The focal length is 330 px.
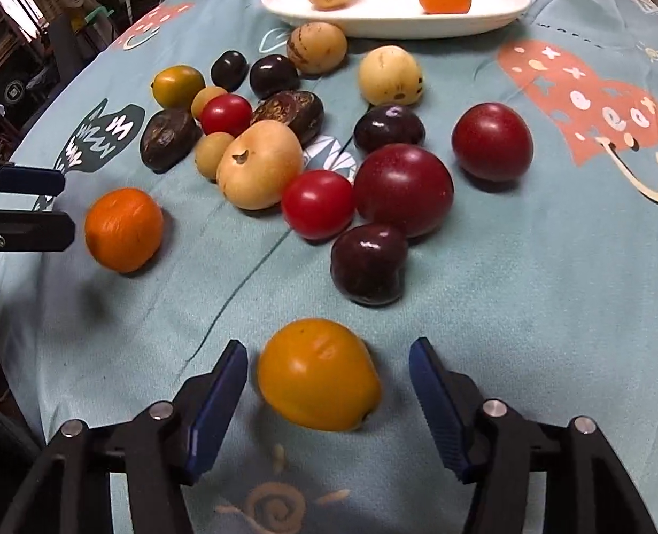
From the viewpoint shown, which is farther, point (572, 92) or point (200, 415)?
point (572, 92)

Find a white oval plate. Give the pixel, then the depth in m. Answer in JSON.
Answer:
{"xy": [493, 14], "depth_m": 0.154}

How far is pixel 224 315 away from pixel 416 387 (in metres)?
0.09

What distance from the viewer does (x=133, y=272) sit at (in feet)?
0.53

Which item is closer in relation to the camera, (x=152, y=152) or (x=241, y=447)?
(x=241, y=447)

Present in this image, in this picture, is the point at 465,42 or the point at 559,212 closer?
the point at 559,212

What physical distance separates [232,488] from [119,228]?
0.13m

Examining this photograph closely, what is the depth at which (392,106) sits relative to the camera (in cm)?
14.5

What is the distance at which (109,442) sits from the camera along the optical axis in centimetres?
6.1

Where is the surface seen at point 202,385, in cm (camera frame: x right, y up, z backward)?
(-3.7, -3.4, -8.6)

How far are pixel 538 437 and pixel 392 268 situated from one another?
0.08 meters

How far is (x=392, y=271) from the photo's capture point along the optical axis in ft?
0.39

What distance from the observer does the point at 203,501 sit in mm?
99

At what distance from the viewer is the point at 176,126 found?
7.05 inches

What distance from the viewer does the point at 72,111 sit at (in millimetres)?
289

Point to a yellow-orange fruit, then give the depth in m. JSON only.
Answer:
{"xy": [318, 381], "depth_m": 0.094}

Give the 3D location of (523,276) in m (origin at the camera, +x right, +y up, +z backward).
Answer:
(0.083, -0.004, -0.123)

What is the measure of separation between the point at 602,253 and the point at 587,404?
7.1 centimetres

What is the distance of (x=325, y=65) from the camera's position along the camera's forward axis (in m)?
0.19
